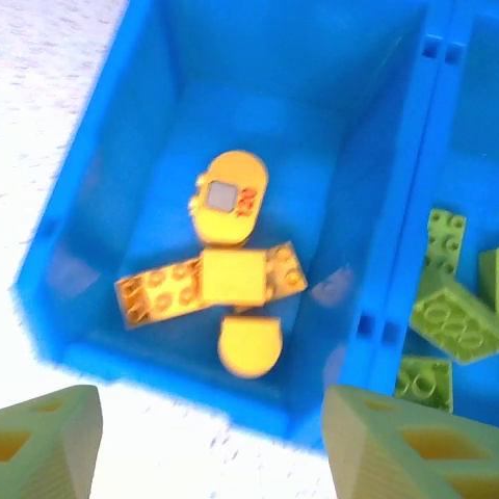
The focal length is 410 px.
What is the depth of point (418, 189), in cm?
17.8
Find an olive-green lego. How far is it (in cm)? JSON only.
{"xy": [424, 382], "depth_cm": 24.9}
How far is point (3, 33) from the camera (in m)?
0.321
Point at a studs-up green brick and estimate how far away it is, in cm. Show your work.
Location: (449, 316)
Edge pixels: (438, 346), (474, 297)
Size in pixels = sqrt((474 - 438)^2 + (346 - 297)^2) = 61 px
Actual size: about 3.7 cm
Depth = focal length * actual size / size in pixels = 410 * 3.7 / 61 = 24.9 cm
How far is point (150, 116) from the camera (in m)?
0.252
